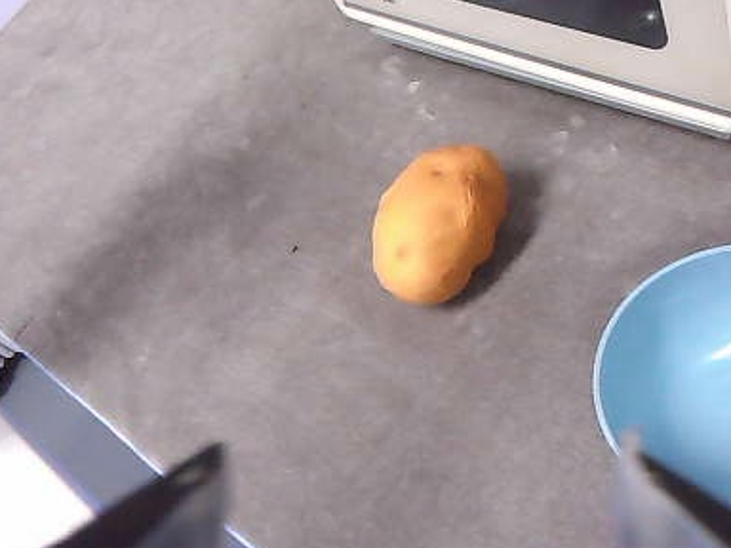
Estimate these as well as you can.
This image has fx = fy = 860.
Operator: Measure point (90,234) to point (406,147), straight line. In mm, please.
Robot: About 249 mm.
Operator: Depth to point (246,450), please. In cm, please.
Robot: About 48.2 cm.
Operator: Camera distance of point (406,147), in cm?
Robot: About 55.2 cm.
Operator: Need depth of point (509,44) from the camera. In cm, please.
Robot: About 49.9 cm.
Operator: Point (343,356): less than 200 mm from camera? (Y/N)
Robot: N.
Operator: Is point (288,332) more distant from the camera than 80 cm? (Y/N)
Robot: N.
